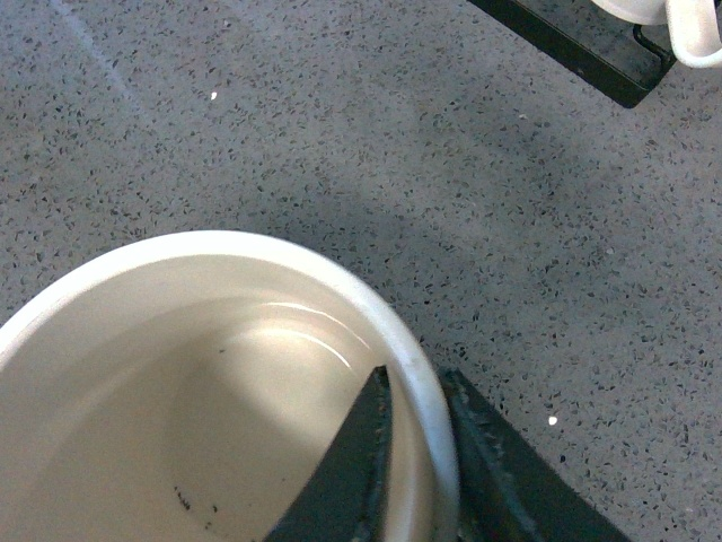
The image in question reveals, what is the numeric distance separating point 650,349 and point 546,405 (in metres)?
0.050

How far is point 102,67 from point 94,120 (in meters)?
0.028

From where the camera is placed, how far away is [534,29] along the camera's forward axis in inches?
8.40

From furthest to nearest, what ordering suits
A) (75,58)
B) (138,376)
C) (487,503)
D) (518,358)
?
(75,58)
(518,358)
(138,376)
(487,503)

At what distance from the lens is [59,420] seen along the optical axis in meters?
0.105

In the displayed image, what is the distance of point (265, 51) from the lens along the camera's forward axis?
211 mm

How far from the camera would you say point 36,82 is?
203 millimetres

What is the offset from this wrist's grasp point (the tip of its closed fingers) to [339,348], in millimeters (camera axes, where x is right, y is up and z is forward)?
(-16, -3, 57)

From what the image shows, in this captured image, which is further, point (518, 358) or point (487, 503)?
point (518, 358)

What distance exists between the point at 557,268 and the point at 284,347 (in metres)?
0.117

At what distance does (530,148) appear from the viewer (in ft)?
0.665

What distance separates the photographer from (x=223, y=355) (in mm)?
153

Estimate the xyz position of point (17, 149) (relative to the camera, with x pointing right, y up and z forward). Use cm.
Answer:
(-15.0, 5.5, 19.4)

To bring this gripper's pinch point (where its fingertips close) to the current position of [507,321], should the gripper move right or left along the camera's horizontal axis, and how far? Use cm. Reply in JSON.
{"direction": "right", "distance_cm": 5.1}

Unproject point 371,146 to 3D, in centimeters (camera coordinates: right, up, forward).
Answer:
(0.5, 5.8, 20.0)

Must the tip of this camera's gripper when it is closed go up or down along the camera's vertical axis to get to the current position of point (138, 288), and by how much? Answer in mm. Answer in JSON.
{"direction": "up", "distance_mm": 20}

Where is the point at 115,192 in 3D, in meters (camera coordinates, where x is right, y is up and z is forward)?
(-0.105, 0.036, 0.190)

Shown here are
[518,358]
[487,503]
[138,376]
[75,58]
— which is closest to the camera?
[487,503]

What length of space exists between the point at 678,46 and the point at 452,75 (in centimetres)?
9.0

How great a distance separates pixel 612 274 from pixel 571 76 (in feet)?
0.326

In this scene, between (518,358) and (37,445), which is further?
(518,358)

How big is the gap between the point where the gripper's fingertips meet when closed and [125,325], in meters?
0.067

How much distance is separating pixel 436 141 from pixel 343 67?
5.7 centimetres

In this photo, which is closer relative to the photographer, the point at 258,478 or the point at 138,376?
the point at 138,376

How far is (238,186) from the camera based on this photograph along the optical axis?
193mm

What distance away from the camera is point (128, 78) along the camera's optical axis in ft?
0.671

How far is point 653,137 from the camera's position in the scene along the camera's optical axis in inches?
8.14
